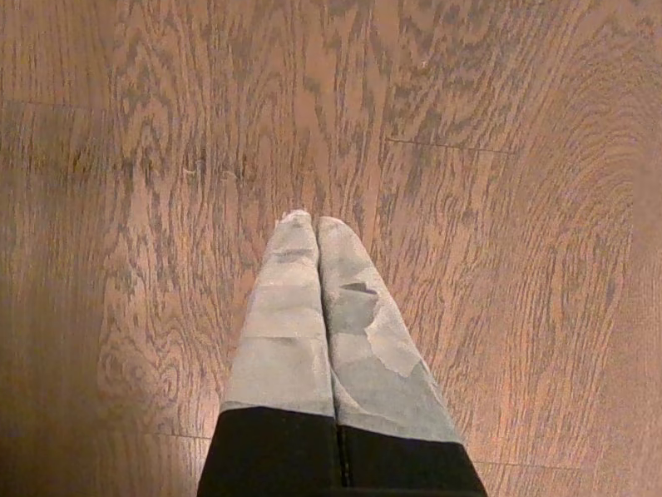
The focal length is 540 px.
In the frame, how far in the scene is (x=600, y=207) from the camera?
0.551 meters

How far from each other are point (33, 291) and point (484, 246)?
0.437m

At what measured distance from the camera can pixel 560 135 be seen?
53.2 centimetres

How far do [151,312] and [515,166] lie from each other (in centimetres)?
37.3

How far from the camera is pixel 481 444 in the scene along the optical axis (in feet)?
1.887

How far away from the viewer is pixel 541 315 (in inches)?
22.12

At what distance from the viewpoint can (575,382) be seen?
58.1cm

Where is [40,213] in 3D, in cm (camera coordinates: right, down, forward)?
(-27.2, -3.3, 47.1)

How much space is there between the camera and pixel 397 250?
52.7 cm

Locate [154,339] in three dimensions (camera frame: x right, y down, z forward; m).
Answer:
(-0.173, 0.089, 0.504)

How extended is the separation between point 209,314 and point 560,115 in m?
0.379

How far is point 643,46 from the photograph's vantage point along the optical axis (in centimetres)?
52.9

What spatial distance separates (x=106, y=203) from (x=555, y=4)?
0.447 m

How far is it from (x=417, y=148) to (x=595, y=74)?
0.576 ft

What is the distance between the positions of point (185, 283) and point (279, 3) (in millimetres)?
269

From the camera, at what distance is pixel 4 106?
17.82 inches

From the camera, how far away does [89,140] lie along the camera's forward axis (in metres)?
0.468

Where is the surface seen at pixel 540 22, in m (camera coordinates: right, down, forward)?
(0.187, -0.203, 0.511)
